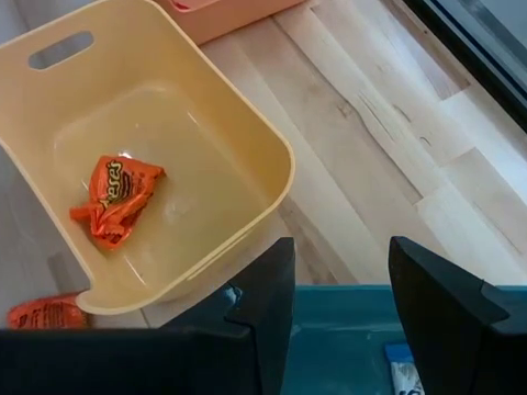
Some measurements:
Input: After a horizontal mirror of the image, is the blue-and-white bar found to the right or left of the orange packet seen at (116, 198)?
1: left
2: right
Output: 1
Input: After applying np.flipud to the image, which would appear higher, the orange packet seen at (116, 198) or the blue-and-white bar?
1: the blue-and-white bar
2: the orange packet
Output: 1
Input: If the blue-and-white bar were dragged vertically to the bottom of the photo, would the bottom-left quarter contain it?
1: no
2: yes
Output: 1
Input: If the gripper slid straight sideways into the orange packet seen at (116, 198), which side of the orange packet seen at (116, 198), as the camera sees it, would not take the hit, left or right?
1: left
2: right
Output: 1
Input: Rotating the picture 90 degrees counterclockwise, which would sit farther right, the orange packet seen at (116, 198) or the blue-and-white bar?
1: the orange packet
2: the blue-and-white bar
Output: 2
